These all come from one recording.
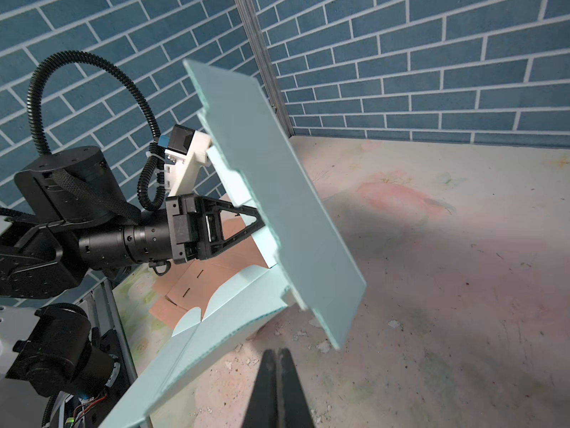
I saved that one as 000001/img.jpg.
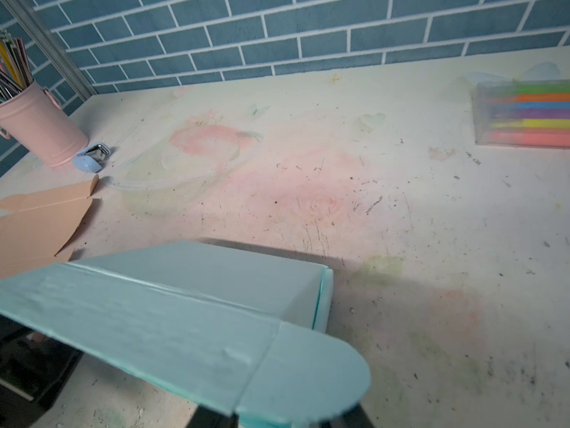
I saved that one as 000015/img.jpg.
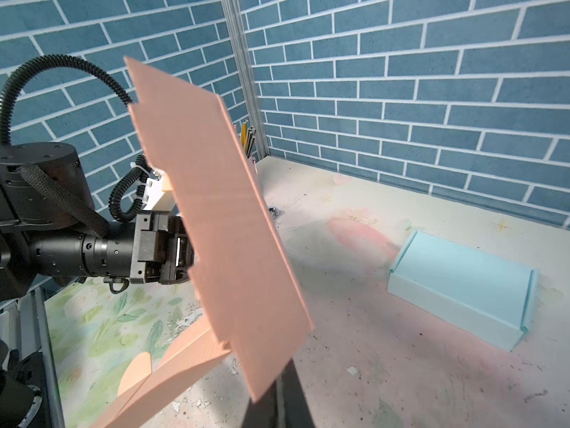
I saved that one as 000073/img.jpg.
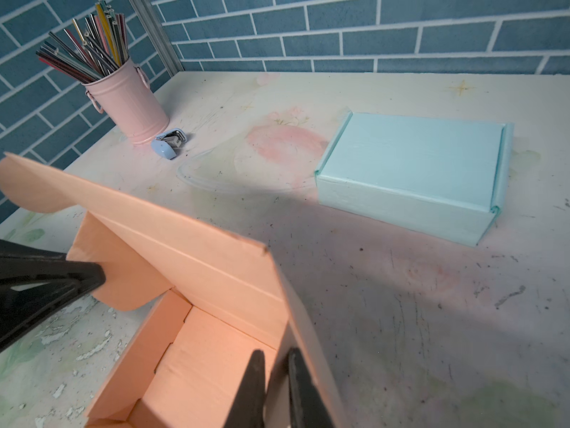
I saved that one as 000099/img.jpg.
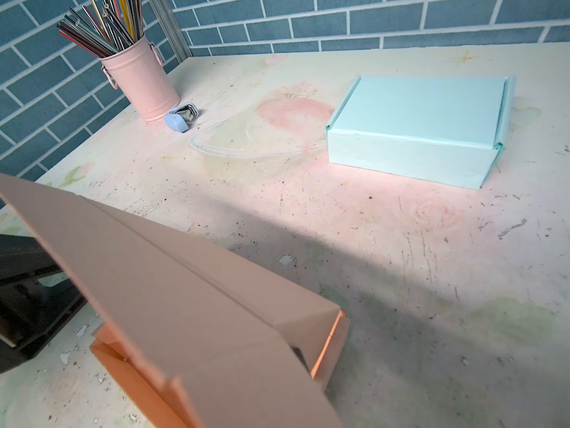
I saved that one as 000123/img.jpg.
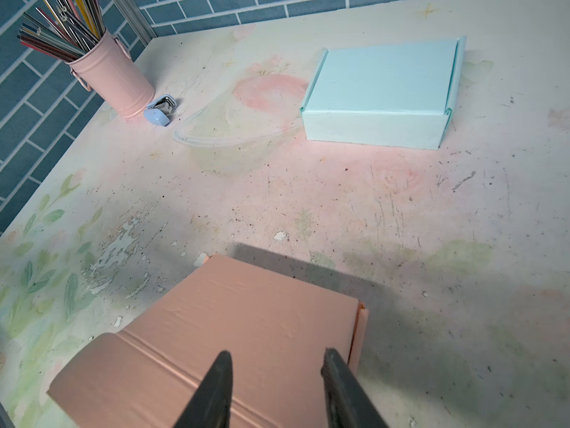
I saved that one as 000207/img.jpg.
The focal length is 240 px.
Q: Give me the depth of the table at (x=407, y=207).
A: 0.248 metres
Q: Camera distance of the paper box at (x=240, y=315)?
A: 0.176 metres
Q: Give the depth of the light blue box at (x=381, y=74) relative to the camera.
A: 0.281 metres
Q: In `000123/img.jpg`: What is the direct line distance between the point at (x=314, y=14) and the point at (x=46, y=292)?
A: 0.577 metres
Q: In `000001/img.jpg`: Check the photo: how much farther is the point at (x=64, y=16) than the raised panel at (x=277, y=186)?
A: 0.390 metres
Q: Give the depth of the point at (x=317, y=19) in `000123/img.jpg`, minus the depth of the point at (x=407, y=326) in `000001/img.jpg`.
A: 0.187 metres
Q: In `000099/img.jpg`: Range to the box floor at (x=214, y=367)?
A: 0.203 metres
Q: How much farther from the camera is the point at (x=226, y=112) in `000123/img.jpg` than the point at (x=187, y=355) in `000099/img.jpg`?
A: 0.227 metres
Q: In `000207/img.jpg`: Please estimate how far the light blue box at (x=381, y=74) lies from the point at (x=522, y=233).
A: 0.197 metres
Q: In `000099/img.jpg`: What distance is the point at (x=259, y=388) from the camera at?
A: 0.071 metres
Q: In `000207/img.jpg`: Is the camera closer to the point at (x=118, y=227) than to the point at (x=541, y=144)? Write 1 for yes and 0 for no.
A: 0
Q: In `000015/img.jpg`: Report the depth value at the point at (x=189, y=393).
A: 0.069 metres
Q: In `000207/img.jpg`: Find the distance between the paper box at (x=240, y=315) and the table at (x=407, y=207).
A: 0.187 metres
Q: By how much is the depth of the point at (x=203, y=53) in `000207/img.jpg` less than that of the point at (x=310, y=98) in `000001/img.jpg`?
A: 0.250 metres
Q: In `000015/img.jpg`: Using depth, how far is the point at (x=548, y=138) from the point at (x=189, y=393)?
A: 0.381 metres
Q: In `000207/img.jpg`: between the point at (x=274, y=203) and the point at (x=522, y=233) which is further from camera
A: the point at (x=274, y=203)
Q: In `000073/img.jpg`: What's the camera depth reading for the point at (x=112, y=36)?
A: 0.522 metres
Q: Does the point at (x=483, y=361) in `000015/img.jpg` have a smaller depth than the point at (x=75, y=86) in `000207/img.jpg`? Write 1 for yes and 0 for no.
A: 1
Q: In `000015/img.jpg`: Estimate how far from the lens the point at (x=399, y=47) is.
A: 0.452 metres
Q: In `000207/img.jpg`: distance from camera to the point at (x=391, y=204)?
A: 0.254 metres
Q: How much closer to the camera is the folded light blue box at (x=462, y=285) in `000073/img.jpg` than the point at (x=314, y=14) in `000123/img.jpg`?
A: 0.158 metres
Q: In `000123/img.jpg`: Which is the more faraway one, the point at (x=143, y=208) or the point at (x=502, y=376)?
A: the point at (x=143, y=208)
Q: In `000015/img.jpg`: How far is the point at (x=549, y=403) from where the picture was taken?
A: 0.157 metres
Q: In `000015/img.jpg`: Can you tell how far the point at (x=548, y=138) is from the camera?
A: 0.267 metres
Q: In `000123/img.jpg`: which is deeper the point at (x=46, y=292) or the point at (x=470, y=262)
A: the point at (x=470, y=262)
